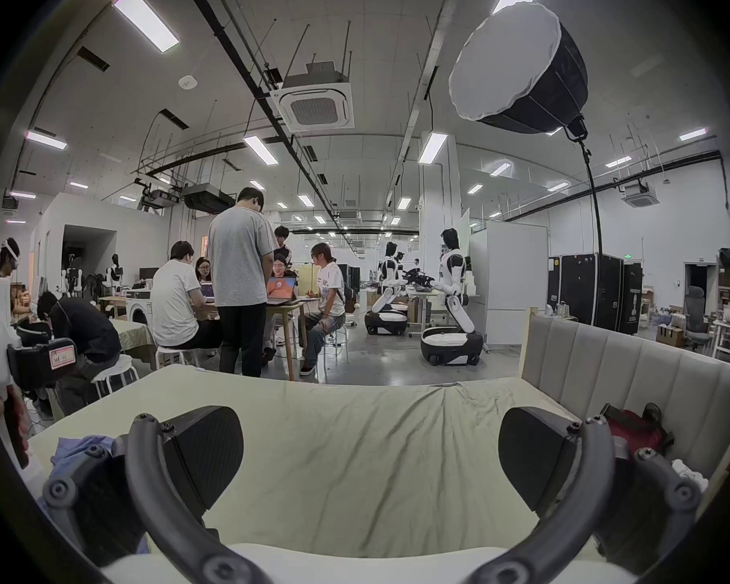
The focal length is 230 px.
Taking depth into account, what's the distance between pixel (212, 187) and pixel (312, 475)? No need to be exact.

7.1 m

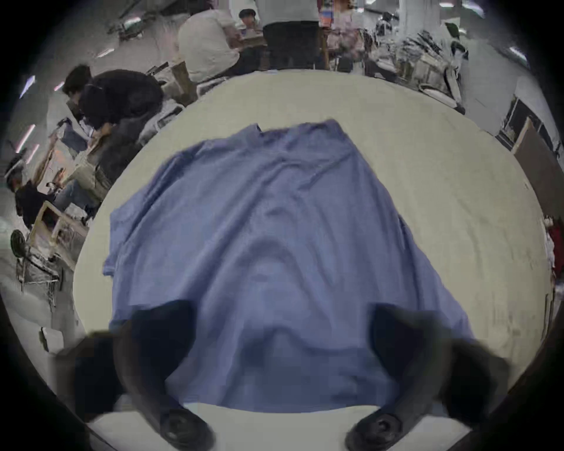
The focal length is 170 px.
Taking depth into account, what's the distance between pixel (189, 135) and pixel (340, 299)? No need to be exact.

0.5 m

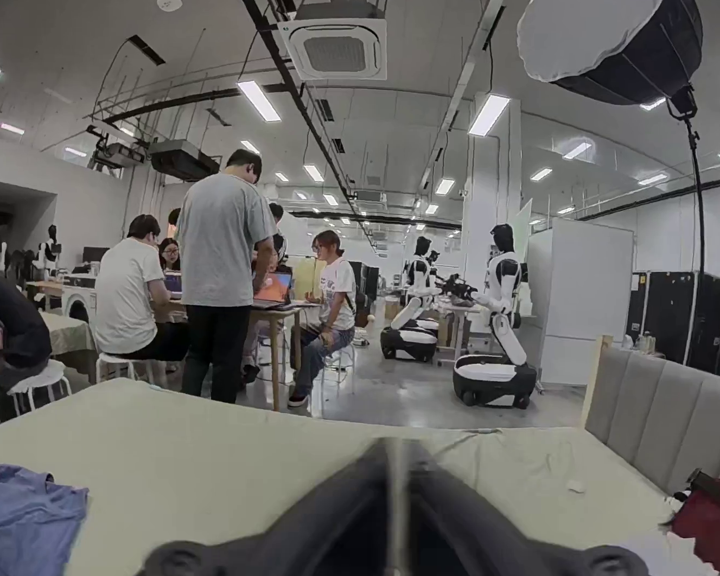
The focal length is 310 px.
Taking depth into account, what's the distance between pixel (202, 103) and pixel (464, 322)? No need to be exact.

7.2 m

